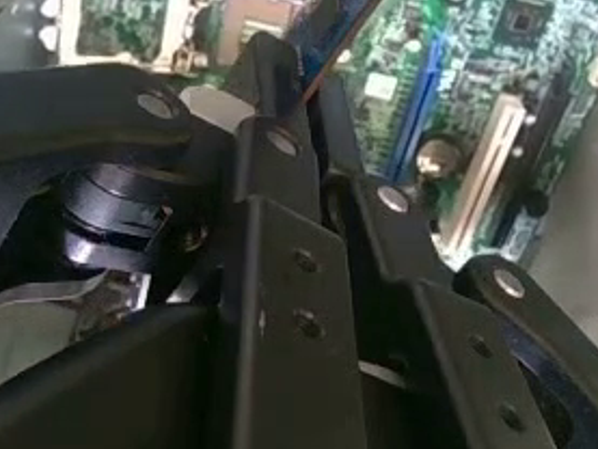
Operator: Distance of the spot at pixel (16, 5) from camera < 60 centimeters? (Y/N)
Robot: Y
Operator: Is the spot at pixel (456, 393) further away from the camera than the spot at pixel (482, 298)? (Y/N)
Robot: N
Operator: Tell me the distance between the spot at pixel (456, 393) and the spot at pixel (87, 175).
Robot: 4.9 centimeters
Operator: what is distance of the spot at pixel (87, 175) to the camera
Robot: 10.3 centimeters
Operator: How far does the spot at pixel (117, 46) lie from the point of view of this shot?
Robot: 37.1 centimeters
